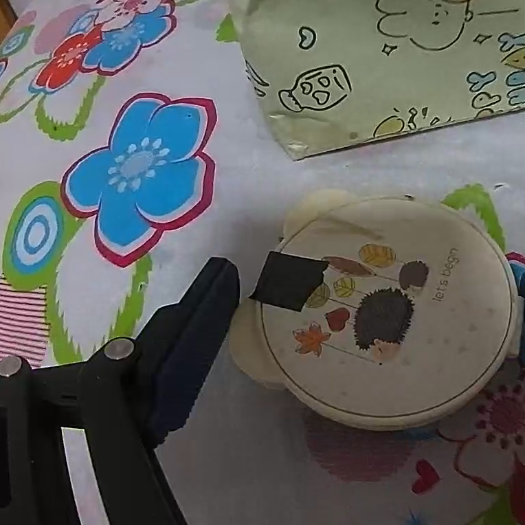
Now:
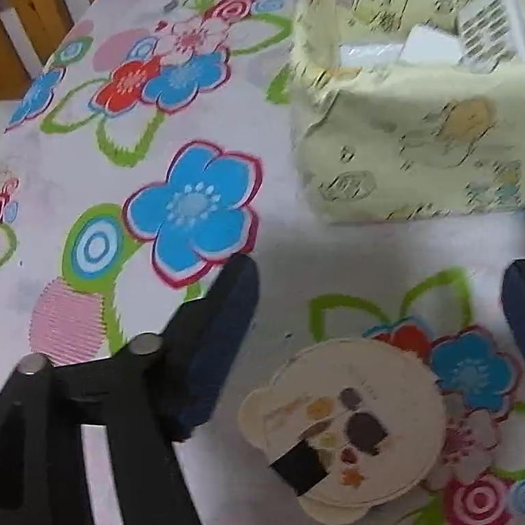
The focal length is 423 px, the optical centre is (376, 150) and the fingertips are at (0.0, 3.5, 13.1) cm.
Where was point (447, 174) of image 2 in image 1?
[441, 57]
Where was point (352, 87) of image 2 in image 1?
out of view
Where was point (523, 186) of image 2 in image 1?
out of view
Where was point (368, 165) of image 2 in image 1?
[338, 53]
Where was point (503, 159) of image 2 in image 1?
[509, 31]
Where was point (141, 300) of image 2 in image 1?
[86, 289]
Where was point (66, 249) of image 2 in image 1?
[6, 244]
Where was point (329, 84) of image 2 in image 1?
out of view
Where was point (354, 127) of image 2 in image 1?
out of view
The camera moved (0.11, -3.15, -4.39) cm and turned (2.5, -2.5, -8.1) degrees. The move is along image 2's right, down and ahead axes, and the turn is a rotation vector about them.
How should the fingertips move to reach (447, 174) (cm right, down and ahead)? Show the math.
In image 1: (441, 57)
Lens distortion: small
With the camera's turn undone = (441, 57) rotated by (-2.5, 2.5, 8.1) degrees = (471, 87)
Disparity in y = 87 − 174 = -87 px
Pixels from centre = 87 − 150 = -63 px
Depth = (focal length × move down − pixels from centre × move ahead) / disparity = (423 × (-3.15) − (-63) × (-4.39)) / (-87) = (-1332.45 − 276.57) / (-87) = -1609.02 / (-87) = 18.5 cm
Right of the camera = (x − centre x) × depth / focal length = (447 − 376) × 18.5 / 423 = 3.1 cm
Down from the camera = (y − centre y) × depth / focal length = (174 − 150) × 18.5 / 423 = 1.0 cm
From the fingertips = (right, down, depth) − fingertips = (3.1, 1.0, 18.5) − (0.0, 3.5, 13.1) = (3.1, -2.5, 5.4) cm
Between the fingers? no
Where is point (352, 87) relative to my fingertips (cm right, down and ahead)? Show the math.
In image 1: out of view, so can't triangulate
Depth ≈ 13.5 cm
Right of the camera = (x − centre x) × depth / focal length = (352 − 376) × 13.5 / 423 = -0.8 cm
Down from the camera = (y − centre y) × depth / focal length = (87 − 150) × 13.5 / 423 = -2.0 cm
From the fingertips = (right, down, depth) − fingertips = (-0.8, -2.0, 13.5) − (0.0, 3.5, 13.1) = (-0.8, -5.5, 0.4) cm
Between the fingers? no
